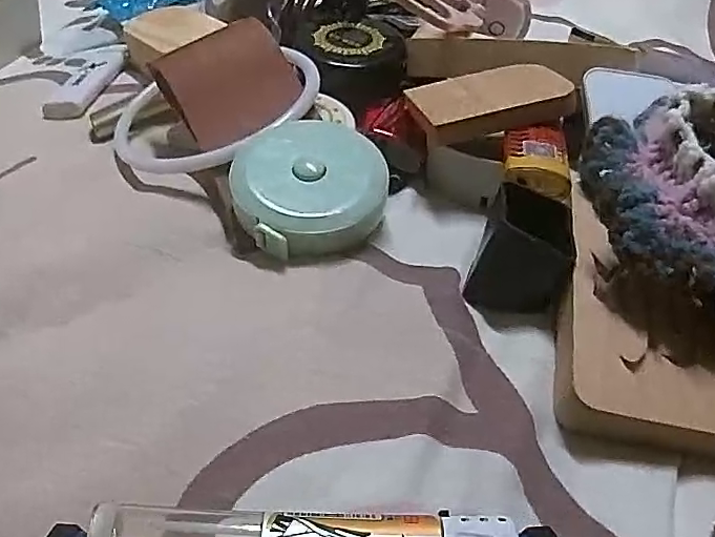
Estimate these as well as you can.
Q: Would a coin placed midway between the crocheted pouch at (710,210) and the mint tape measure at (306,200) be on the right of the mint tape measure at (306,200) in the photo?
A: Yes.
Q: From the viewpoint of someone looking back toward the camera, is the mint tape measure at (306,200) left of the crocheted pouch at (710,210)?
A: No.
